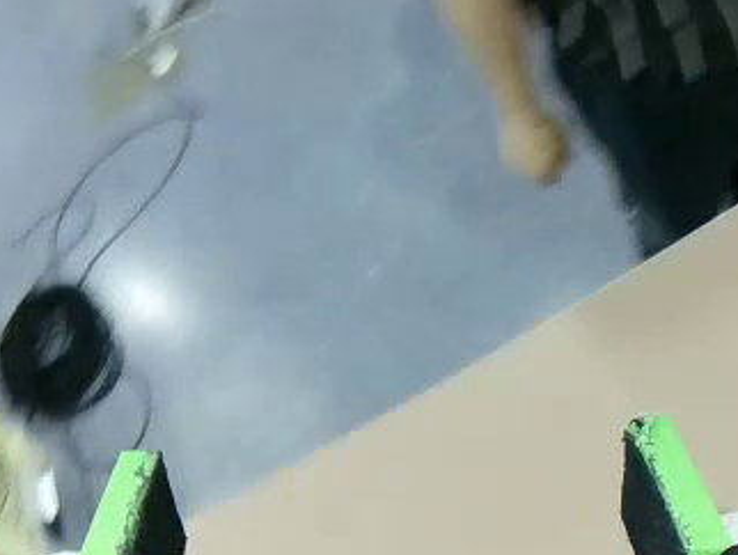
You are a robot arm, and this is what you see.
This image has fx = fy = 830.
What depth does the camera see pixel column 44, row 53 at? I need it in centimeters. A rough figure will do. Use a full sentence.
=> The z-distance from the camera to pixel column 44, row 53 is 280 cm.
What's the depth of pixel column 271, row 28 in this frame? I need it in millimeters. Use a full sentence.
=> Measured from the camera, pixel column 271, row 28 is 2361 mm away.
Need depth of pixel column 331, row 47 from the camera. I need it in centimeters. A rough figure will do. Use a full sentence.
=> Pixel column 331, row 47 lies at roughly 222 cm from the camera.
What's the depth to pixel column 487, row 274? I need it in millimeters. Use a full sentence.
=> Pixel column 487, row 274 sits 1684 mm from the camera.
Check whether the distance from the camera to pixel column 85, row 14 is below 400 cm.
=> yes
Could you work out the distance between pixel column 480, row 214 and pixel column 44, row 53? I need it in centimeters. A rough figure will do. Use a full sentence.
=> Between pixel column 480, row 214 and pixel column 44, row 53, the distance is 188 cm.
